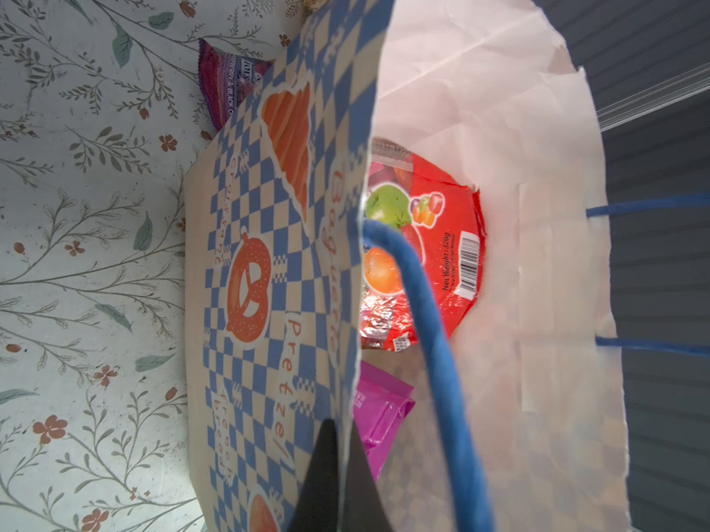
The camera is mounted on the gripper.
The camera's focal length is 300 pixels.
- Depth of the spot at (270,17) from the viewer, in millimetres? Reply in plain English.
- The range from the camera to the spot at (270,17) is 382 mm.
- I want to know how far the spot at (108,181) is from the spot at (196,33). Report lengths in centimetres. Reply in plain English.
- The distance of the spot at (108,181) from the spot at (196,33) is about 18.8 cm.
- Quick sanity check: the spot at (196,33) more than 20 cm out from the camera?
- yes
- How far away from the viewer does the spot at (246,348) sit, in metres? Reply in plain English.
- From the viewpoint of this photo, the spot at (246,348) is 0.162 m away.
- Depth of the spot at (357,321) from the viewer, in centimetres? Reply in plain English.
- The spot at (357,321) has a depth from the camera of 7.0 cm.
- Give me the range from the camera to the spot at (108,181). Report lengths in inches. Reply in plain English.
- The camera sees the spot at (108,181) at a depth of 10.1 in.
